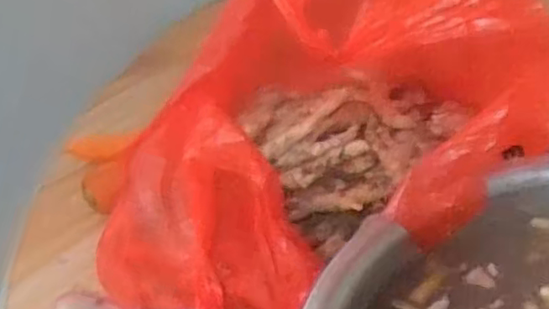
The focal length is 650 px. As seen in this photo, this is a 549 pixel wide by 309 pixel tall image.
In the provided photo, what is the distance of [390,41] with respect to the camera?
0.357 meters

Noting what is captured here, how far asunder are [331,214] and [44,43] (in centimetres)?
41.0

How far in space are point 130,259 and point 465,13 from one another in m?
0.308

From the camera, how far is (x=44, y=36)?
75.5 centimetres

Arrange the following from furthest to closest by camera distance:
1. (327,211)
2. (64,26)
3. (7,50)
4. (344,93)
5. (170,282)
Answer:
1. (64,26)
2. (7,50)
3. (344,93)
4. (327,211)
5. (170,282)

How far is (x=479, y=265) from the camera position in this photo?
16.51 inches

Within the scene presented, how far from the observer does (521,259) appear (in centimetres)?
42.0

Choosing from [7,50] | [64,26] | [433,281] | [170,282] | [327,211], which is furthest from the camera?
[64,26]

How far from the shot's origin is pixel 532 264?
416mm

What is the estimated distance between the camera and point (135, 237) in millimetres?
516

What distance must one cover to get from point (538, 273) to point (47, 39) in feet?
1.929

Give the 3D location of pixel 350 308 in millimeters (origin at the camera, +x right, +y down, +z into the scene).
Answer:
(45, 90, 388)

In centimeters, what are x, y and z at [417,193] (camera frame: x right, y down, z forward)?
(9.3, 2.5, 42.0)

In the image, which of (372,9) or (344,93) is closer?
(372,9)

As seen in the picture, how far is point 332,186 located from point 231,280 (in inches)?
5.53

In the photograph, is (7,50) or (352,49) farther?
(7,50)

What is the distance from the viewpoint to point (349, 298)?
1.278ft

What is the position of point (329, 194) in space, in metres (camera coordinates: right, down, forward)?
(0.045, 0.032, 0.534)

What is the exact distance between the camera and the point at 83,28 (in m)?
0.807

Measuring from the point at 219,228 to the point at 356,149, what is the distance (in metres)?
0.162

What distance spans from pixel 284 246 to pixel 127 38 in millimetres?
508

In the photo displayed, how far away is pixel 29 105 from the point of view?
0.745 meters

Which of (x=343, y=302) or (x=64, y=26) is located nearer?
(x=343, y=302)
